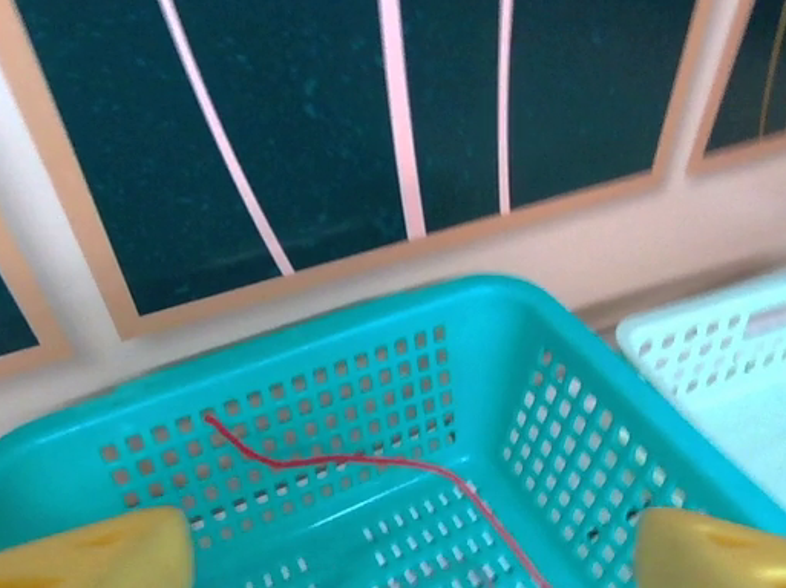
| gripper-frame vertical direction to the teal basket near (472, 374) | Down |
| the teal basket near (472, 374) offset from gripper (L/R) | Right 3 cm |
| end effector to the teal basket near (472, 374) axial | 20 cm |
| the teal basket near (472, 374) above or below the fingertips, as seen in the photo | Above |
